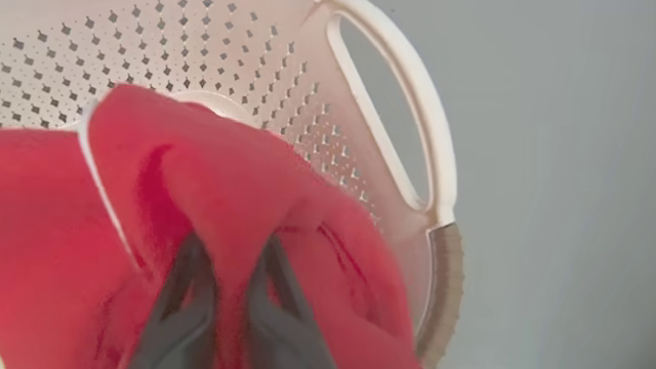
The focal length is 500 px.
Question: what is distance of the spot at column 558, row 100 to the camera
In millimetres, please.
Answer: 446 millimetres, roughly.

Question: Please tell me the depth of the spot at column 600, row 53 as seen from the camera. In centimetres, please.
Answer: Estimated at 46.5 centimetres.

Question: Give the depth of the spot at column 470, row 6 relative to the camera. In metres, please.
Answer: Roughly 0.451 metres.

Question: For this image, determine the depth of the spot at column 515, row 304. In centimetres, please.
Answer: Looks like 39.8 centimetres.

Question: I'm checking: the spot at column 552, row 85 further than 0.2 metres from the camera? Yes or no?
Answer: yes

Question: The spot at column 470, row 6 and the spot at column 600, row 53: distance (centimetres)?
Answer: Best guess: 11.5 centimetres.

